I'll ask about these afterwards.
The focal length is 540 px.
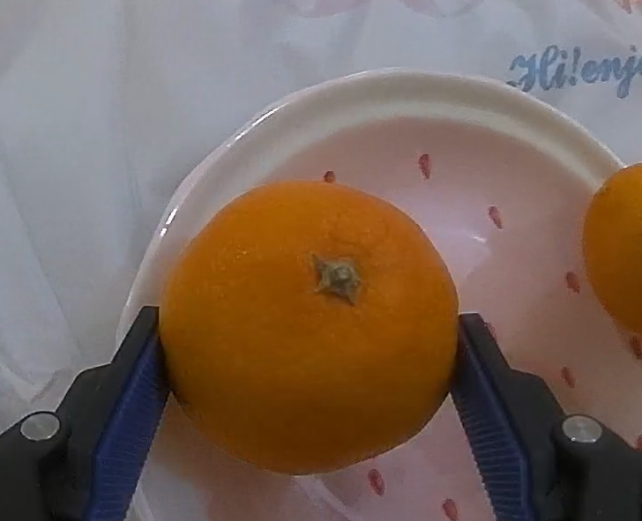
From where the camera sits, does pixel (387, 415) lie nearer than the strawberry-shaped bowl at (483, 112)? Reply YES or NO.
YES
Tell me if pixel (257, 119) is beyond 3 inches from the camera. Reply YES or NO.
YES
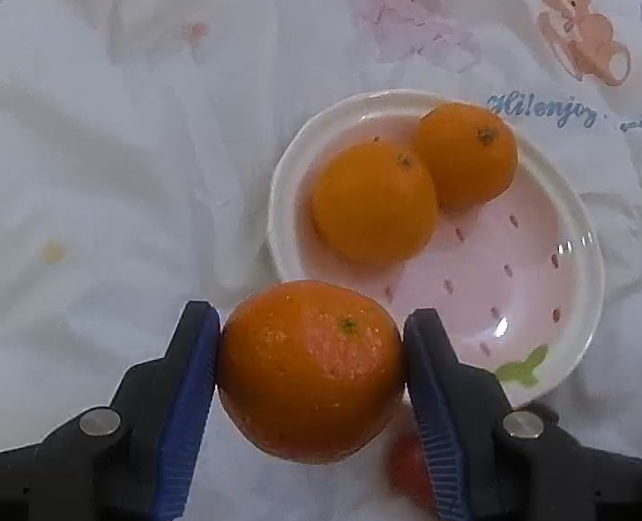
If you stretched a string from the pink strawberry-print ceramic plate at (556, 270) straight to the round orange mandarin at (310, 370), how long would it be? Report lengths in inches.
About 9.9 inches
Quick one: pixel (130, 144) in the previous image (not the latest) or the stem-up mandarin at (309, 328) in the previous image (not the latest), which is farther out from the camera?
Pixel (130, 144) in the previous image (not the latest)
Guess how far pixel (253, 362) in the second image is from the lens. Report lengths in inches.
About 4.1 inches
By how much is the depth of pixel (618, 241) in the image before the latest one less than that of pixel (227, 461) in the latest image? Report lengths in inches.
3.3 inches
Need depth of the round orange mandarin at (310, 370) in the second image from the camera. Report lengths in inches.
About 4.0 inches
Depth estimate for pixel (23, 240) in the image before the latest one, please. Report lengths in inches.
About 5.4 inches
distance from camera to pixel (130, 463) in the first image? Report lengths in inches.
About 3.3 inches
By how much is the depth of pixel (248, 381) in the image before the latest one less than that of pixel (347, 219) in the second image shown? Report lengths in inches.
6.6 inches
